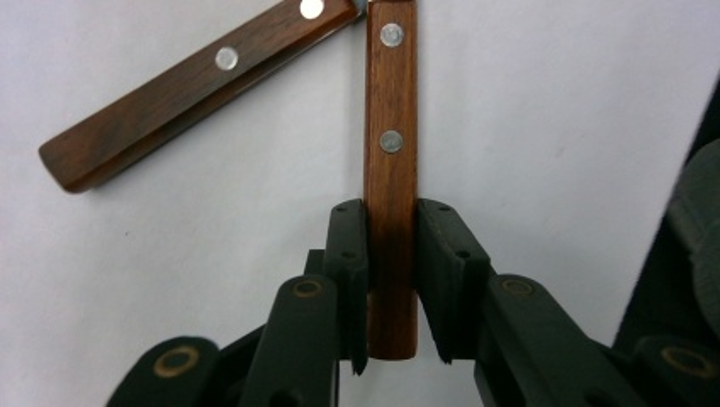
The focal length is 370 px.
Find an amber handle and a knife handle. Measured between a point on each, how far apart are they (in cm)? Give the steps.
Amber handle: at (391, 99), depth ≈ 8.9 cm
Knife handle: at (99, 148), depth ≈ 10.4 cm
Gap across the image ≈ 8.3 cm
Depth gap = 10.4 - 8.9 = 1.5 cm
Total distance = √(gap across the image² + depth gap²) = √(8.3² + 1.5²) = 8.4 cm
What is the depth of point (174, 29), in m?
0.108
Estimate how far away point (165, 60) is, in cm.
10.9
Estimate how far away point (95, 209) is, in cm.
11.3
